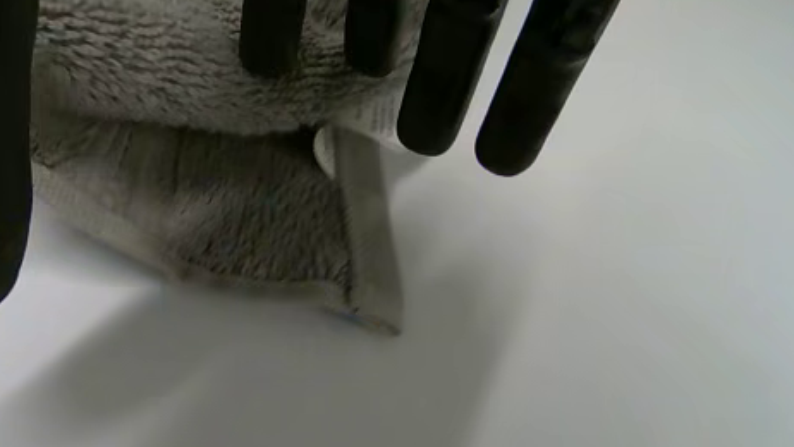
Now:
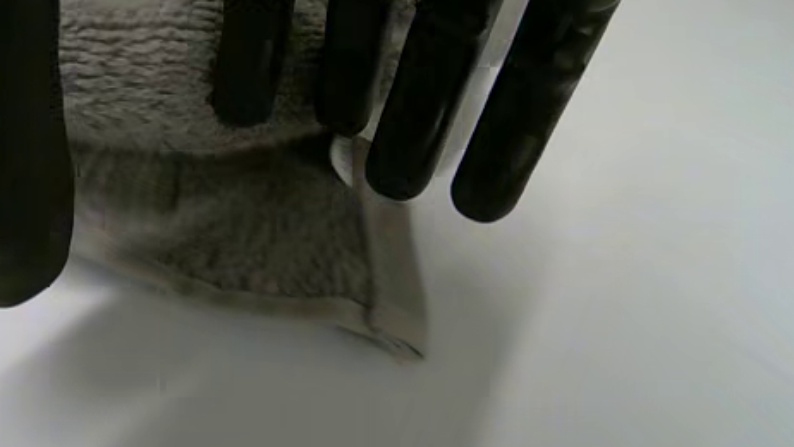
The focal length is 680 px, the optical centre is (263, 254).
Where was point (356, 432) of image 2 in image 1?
[339, 402]
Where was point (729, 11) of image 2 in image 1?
out of view
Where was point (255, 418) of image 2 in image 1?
[247, 391]
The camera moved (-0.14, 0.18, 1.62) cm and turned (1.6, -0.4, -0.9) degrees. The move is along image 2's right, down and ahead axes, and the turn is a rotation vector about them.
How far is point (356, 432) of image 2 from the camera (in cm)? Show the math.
Same point in image 1: (339, 402)
Lens distortion: small
Without the rotation = (339, 402) rotated by (-1.6, 0.4, 0.9) degrees = (342, 423)
Shift in x = 342 − 356 = -14 px
Pixels from centre = 342 − 263 = 79 px
Depth = (focal length × move right − pixels from centre × move ahead) / shift = (680 × (-0.14) − 79 × 1.62) / (-14) = (-95.2 − 127.98) / (-14) = -223.18 / (-14) = 15.9 cm
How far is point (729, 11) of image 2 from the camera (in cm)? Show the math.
Same point in image 1: out of view, so can't triangulate
Depth by eye ≈ 41.6 cm
